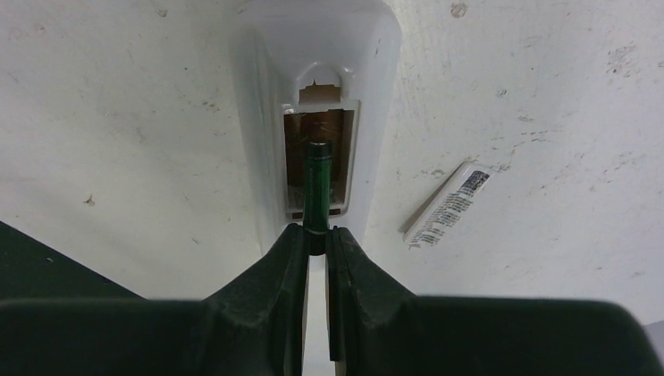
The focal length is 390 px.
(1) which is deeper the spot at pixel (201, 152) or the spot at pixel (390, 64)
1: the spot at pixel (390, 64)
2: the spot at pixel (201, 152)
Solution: 2
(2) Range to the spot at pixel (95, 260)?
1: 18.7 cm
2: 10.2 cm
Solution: 1
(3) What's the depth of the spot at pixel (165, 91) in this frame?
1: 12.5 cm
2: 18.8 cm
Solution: 1
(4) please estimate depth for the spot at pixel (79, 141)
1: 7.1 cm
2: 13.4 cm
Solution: 2
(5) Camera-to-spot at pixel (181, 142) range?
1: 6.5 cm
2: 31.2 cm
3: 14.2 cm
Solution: 3
